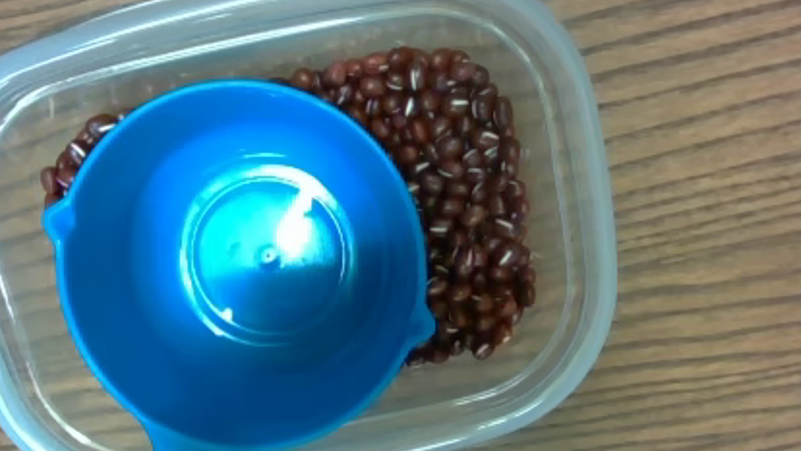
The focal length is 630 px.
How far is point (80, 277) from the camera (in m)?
0.15
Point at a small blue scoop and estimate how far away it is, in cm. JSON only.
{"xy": [235, 231], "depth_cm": 18.1}
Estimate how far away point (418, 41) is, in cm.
16.4
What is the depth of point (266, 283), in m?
0.18
